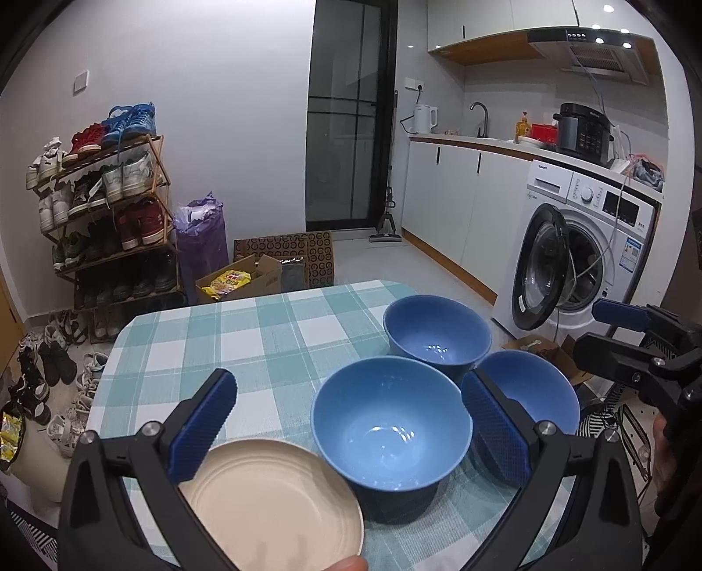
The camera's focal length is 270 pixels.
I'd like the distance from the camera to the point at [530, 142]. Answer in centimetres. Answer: 108.2 centimeters
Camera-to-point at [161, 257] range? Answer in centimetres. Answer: 100.5 centimeters
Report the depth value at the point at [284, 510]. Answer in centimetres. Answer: 20.8 centimeters
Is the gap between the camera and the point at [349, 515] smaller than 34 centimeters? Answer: Yes
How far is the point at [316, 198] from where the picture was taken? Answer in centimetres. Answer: 193.2 centimeters
